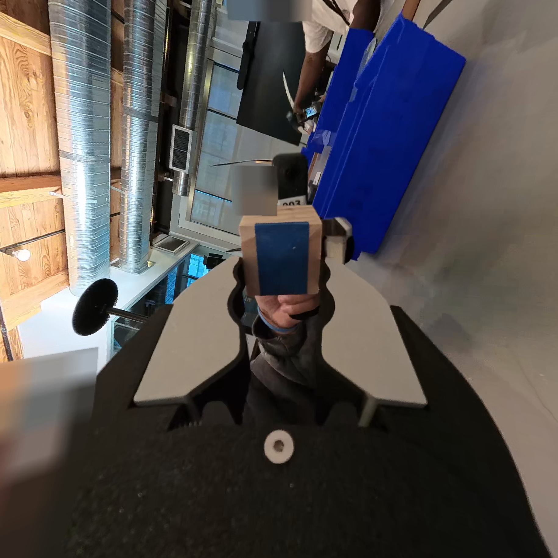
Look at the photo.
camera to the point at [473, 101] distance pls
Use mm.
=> 266 mm
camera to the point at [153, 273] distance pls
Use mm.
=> 4033 mm
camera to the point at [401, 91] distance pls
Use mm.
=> 307 mm
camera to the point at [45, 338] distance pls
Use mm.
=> 2979 mm
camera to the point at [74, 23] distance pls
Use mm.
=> 1950 mm
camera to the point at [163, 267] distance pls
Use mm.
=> 4299 mm
